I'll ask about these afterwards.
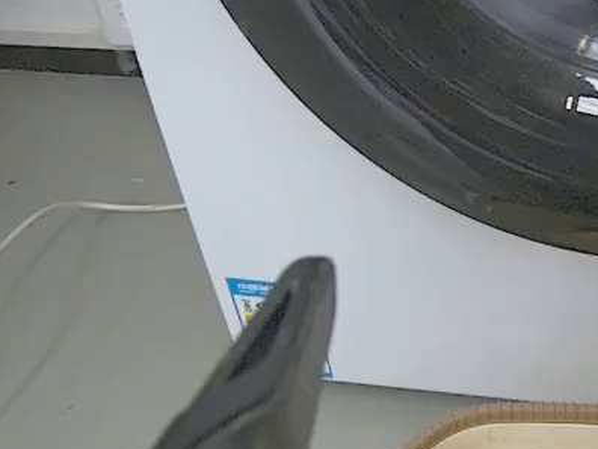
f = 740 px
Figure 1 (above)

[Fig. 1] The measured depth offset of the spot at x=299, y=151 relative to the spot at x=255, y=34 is 81 mm.
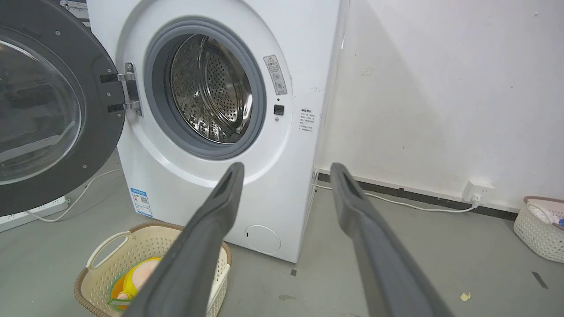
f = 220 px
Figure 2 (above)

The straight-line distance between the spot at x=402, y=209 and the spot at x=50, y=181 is 1199 mm.
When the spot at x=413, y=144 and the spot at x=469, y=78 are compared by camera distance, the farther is the spot at x=413, y=144.
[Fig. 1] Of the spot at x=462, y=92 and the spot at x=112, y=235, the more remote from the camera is the spot at x=112, y=235.
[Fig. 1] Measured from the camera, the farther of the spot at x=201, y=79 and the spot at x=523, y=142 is the spot at x=201, y=79.
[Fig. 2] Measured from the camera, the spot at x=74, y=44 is 437 mm away.
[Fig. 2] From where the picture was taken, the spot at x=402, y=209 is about 960 mm away.
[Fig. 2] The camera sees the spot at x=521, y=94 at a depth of 735 mm.
